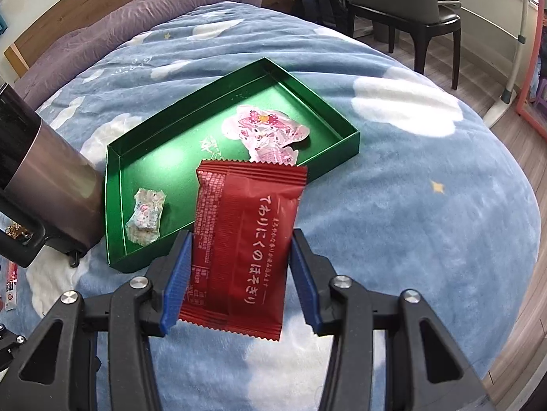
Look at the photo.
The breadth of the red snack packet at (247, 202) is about 4.6 centimeters.
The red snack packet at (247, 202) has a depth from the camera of 11.4 centimeters.
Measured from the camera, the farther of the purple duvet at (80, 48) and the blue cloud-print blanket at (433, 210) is the purple duvet.
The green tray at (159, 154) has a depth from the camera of 35.2 centimeters.
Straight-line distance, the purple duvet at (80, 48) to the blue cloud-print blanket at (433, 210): 142.3 centimeters.
